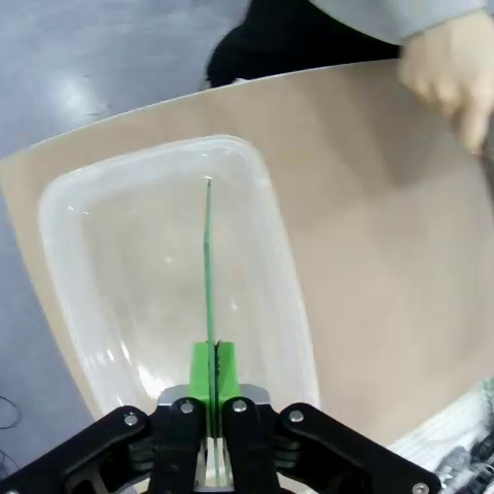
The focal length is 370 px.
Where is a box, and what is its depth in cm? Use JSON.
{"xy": [105, 278], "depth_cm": 40.7}
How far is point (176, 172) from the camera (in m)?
0.397
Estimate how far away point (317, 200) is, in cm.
44.6
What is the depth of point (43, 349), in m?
1.216
